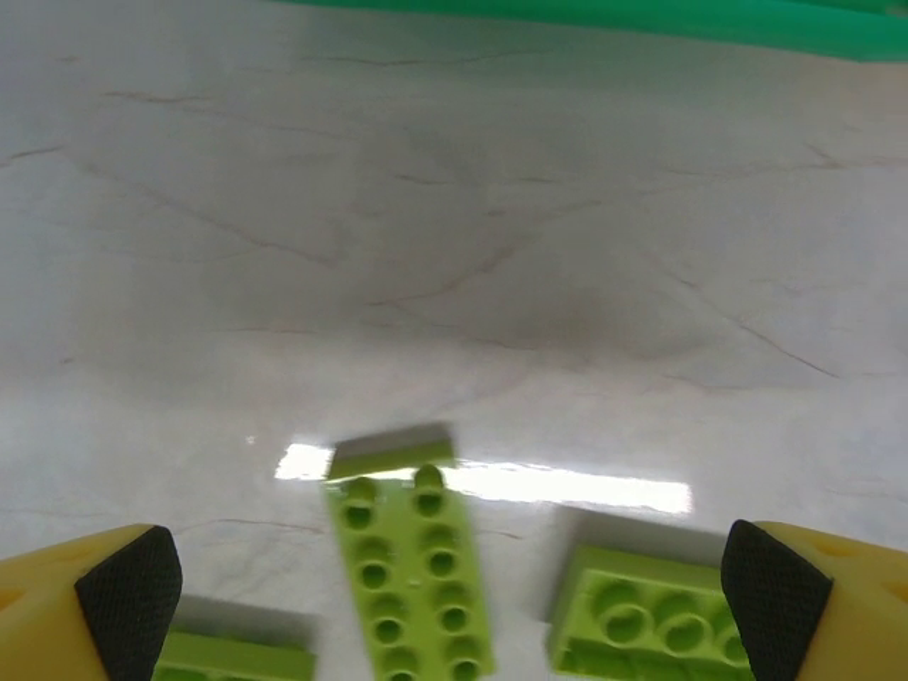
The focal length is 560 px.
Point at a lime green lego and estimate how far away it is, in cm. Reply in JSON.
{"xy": [402, 528], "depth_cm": 12.9}
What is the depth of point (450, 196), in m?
0.121
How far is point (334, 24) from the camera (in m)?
0.111
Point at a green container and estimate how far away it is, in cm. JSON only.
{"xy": [849, 29], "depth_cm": 11.1}
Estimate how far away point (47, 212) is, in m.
0.118
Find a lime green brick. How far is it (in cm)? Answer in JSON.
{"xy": [190, 659], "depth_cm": 13.5}
